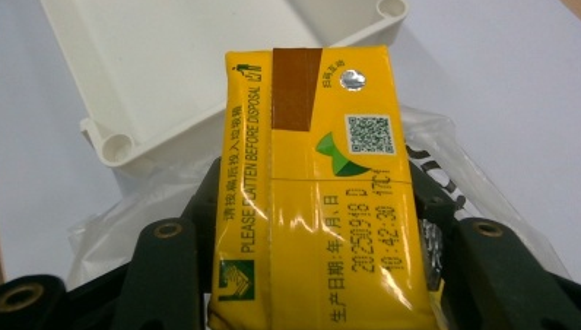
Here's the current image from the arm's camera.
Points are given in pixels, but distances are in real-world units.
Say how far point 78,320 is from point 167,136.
11.5 cm
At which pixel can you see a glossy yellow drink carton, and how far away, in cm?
314,196, 7.2 cm
